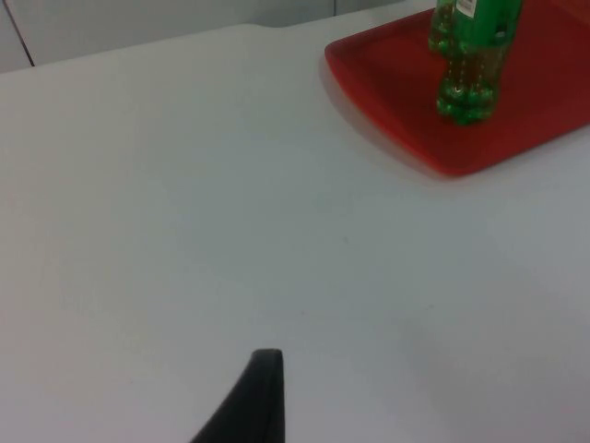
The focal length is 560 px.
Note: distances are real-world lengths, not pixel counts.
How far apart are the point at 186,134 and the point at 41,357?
0.27 meters

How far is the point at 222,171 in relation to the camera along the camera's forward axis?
0.57m

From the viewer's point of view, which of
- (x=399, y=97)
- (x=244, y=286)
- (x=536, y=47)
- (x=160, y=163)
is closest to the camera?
(x=244, y=286)

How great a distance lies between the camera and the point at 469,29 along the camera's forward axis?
0.52 meters

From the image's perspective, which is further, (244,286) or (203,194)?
(203,194)

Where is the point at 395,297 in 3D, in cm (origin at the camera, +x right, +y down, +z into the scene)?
(8.0, 5.4, 46.4)

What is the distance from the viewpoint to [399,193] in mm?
540

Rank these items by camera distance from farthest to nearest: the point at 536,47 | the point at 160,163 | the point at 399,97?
the point at 536,47 > the point at 399,97 > the point at 160,163

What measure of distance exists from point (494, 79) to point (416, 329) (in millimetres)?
276

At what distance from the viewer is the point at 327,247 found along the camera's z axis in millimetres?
500

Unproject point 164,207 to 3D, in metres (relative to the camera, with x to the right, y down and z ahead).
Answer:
(-0.127, -0.023, 0.538)

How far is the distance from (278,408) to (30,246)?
1.564 feet

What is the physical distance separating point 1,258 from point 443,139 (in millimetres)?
434

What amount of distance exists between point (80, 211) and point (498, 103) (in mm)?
445

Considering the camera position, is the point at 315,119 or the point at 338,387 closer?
the point at 338,387

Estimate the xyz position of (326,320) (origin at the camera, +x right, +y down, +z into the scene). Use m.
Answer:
(0.023, 0.071, 0.452)

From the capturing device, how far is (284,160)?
1.885 feet

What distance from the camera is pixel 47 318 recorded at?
0.46m

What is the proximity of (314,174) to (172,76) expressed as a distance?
0.782ft

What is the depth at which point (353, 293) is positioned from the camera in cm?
46.8

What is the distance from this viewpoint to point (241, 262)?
1.614ft

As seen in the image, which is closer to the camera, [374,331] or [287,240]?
[374,331]

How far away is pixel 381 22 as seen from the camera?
73.8 cm
